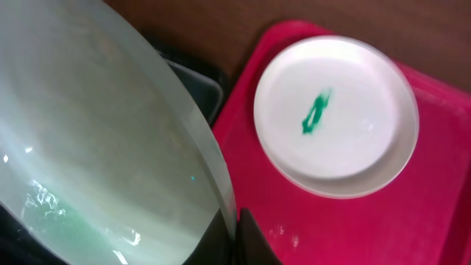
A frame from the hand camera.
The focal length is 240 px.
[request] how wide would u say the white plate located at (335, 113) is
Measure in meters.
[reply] 0.191 m
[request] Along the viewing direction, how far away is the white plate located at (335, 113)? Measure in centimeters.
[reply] 29.1 cm
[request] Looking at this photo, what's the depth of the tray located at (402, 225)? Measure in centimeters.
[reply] 26.8 cm
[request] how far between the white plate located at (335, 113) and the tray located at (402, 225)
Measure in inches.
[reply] 5.8 in
